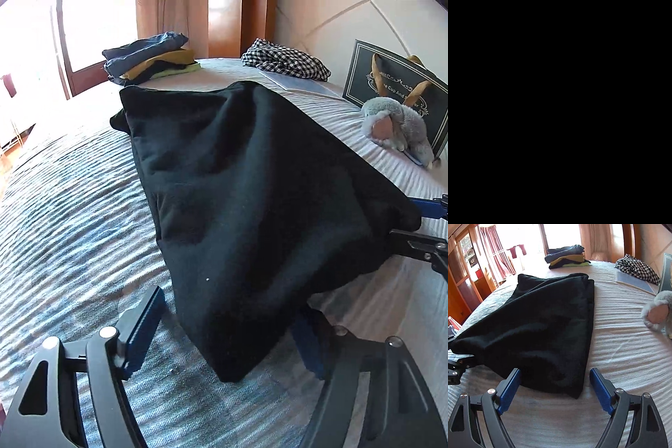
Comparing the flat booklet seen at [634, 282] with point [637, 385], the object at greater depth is the flat booklet seen at [634, 282].
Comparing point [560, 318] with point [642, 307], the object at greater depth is point [642, 307].
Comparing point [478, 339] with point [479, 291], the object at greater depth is point [479, 291].
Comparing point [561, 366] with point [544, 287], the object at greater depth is point [544, 287].
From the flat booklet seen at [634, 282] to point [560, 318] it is 36.0 cm.
